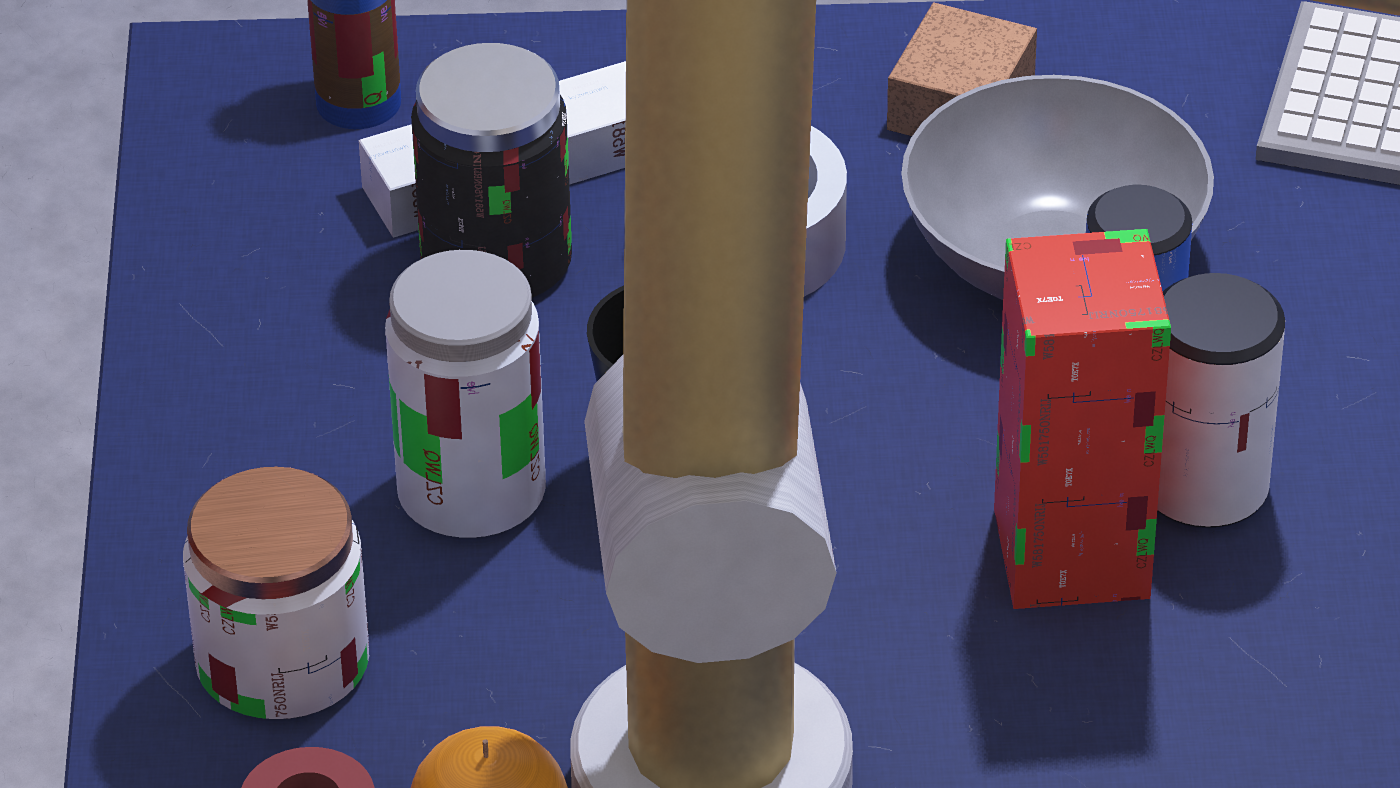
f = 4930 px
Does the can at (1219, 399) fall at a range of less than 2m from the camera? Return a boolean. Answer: False
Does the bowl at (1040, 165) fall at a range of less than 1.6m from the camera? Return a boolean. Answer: False
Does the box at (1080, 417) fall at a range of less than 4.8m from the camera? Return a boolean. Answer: True
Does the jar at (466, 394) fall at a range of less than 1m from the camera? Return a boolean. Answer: False
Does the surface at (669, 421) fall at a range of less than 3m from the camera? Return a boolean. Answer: True
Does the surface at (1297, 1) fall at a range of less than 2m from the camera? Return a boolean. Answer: False
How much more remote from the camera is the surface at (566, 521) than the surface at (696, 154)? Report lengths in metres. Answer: 0.46m
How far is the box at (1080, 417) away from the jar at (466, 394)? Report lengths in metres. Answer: 0.30m
